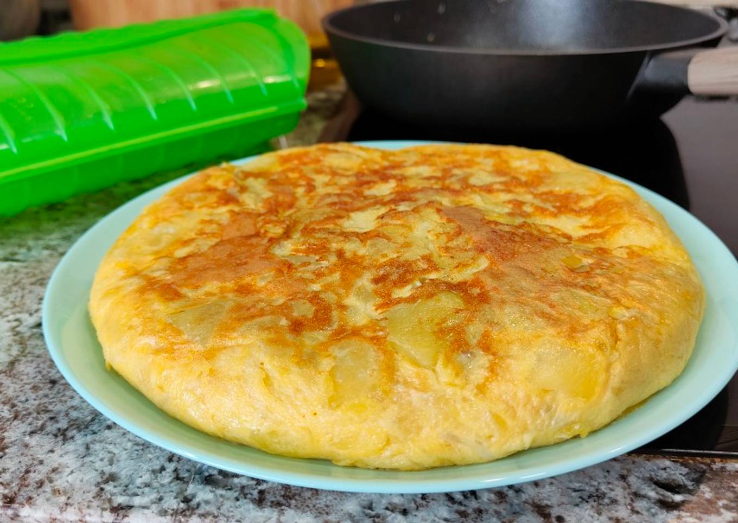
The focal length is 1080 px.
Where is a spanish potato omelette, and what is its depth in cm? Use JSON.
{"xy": [399, 303], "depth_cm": 39.4}
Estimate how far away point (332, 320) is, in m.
0.389
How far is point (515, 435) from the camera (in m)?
0.358
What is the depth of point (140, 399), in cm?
38.9
